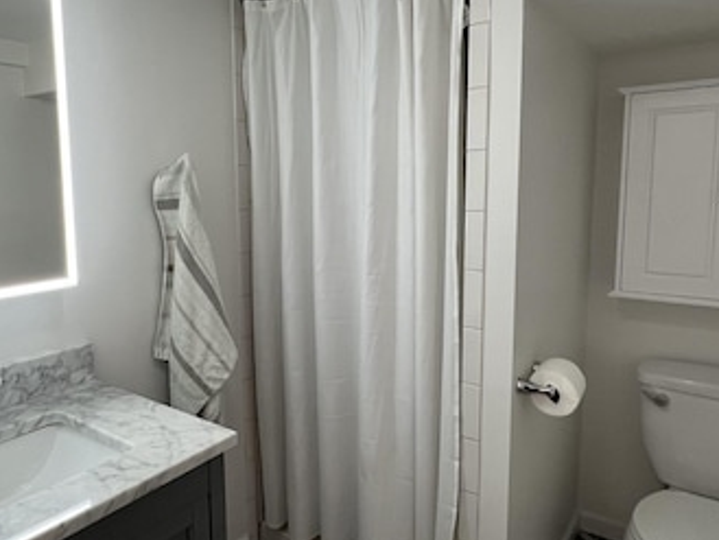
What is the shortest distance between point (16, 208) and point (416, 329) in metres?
1.18

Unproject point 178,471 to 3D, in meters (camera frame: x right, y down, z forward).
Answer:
(-0.40, 0.43, 1.16)

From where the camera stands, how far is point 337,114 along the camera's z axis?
5.86 ft

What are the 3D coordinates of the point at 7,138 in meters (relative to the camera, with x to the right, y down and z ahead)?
(-0.93, -0.35, 1.31)

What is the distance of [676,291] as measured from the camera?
2.10m

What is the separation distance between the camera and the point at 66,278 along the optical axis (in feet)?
4.83

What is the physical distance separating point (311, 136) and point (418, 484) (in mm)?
1169

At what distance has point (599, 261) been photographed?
2379mm

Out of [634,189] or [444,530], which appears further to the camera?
[634,189]

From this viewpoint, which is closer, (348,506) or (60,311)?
(60,311)

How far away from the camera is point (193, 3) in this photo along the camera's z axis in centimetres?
178

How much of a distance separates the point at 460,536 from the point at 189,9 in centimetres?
189

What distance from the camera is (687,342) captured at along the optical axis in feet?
7.46

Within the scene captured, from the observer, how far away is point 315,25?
1.74 m

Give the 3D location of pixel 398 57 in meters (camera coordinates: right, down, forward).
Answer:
(0.10, -0.63, 1.65)

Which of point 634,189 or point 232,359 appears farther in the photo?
point 634,189

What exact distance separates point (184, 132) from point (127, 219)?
1.22ft

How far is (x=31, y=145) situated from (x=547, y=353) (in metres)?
1.70

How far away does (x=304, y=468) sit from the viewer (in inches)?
79.6

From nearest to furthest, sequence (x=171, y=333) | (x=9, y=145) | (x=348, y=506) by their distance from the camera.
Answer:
(x=9, y=145), (x=171, y=333), (x=348, y=506)

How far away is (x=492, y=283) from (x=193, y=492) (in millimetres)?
949

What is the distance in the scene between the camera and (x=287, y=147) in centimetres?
186

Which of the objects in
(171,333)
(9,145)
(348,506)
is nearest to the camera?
(9,145)
